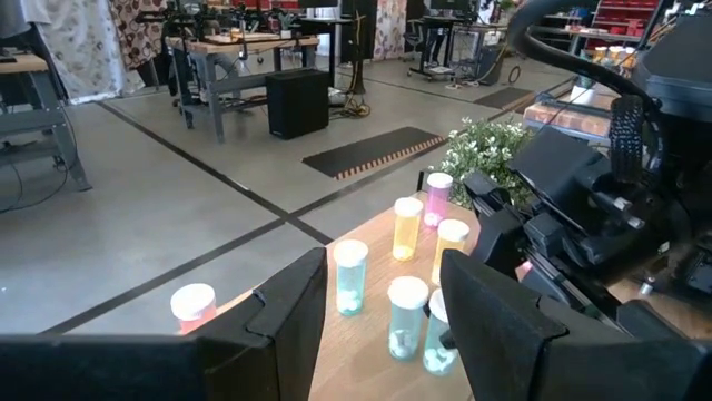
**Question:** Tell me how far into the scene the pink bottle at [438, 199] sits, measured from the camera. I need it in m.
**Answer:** about 0.41 m

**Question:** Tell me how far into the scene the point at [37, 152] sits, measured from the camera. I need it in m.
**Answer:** about 2.41 m

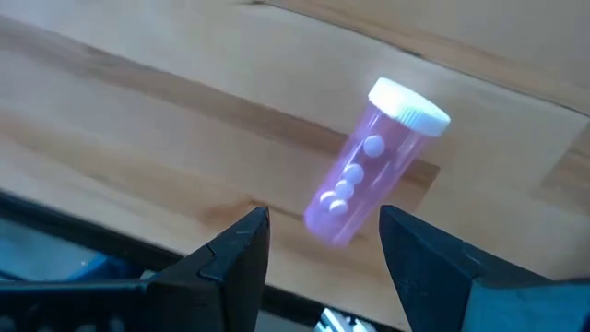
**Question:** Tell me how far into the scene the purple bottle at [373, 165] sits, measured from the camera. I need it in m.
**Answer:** about 0.12 m

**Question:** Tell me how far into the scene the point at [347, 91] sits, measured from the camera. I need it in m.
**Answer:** about 0.11 m

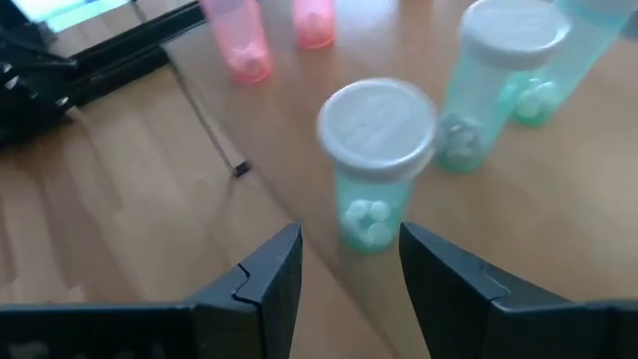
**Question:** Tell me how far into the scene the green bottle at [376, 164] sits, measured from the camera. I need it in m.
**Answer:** about 0.08 m

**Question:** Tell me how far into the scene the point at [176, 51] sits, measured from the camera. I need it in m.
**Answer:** about 0.19 m

